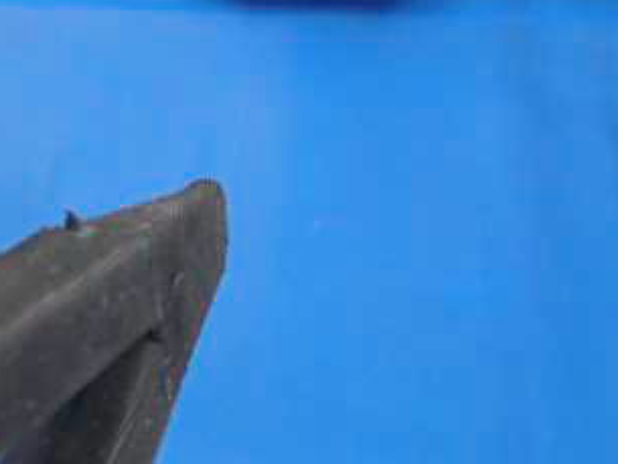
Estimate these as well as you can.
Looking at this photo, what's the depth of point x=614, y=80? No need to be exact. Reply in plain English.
From the lens, point x=614, y=80 is about 57 cm away.

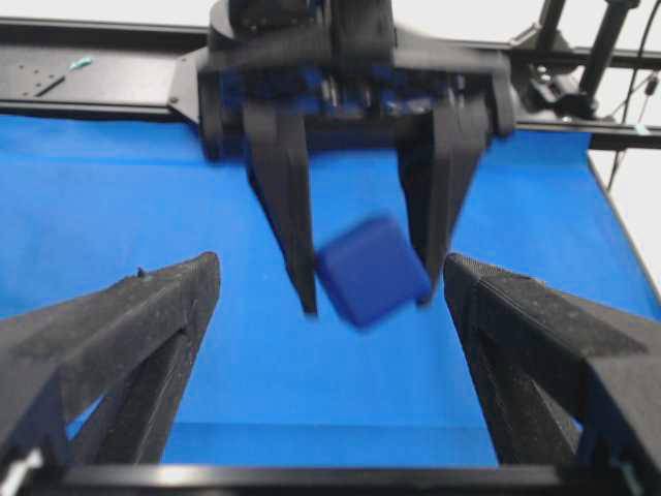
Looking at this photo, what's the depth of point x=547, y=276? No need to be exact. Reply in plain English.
From the lens, point x=547, y=276 is about 53 cm away.

